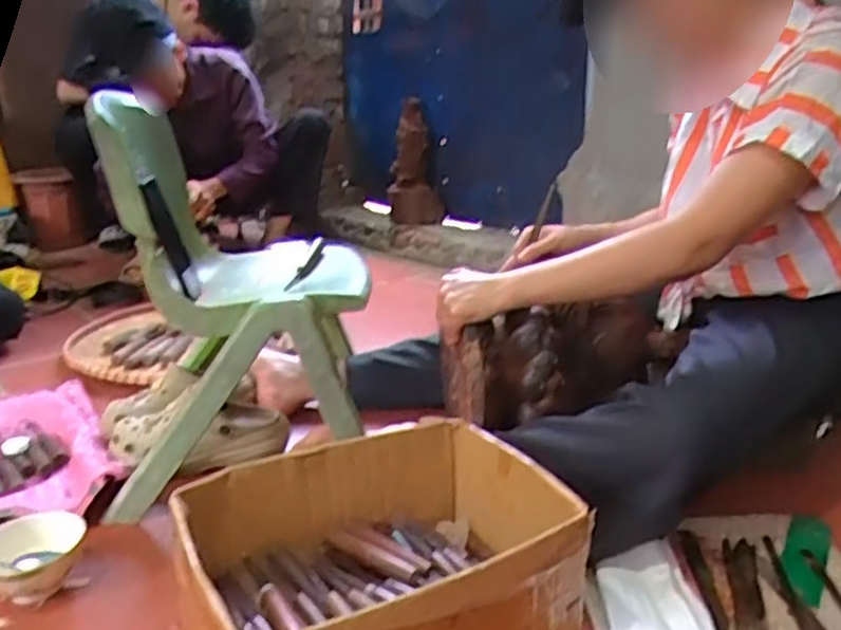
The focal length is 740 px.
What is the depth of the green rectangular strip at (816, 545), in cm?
83.8
